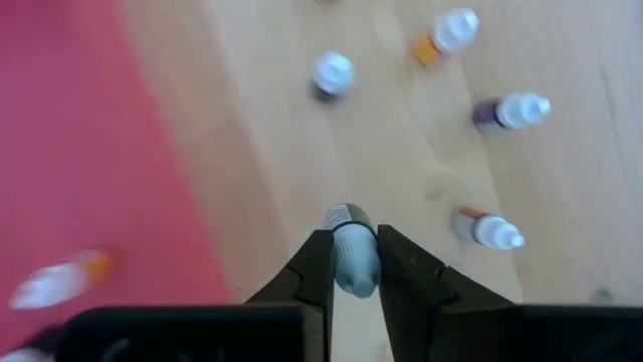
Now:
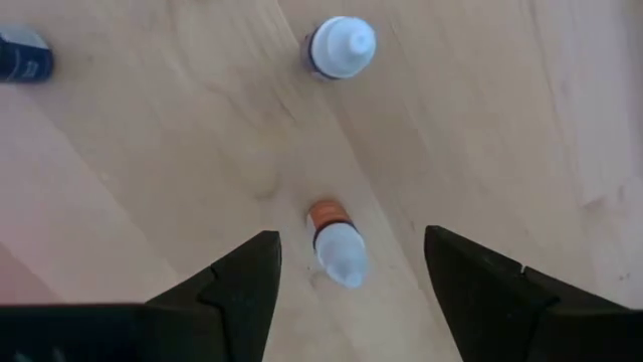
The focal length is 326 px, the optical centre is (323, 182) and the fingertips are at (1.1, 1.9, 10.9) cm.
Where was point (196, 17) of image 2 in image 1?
[423, 89]
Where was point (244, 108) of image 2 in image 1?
[434, 139]
